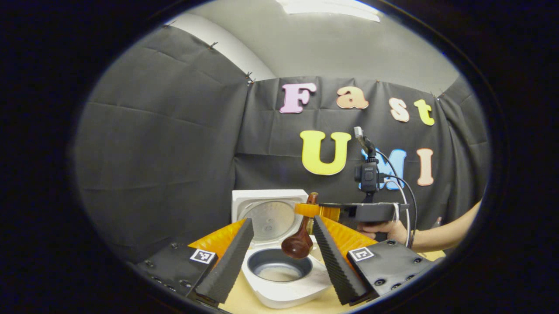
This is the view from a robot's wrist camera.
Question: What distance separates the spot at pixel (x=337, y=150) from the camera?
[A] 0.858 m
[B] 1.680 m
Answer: A

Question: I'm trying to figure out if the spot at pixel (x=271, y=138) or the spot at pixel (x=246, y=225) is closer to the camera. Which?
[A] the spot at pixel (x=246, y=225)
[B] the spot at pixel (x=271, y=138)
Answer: A

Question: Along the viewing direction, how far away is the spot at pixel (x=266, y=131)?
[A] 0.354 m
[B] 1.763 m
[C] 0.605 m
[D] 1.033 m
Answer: D

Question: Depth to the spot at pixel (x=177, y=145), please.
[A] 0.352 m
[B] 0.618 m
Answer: B

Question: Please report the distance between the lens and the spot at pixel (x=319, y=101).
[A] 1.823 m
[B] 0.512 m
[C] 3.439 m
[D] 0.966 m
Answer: D

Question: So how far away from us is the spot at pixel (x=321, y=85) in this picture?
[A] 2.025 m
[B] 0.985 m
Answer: B

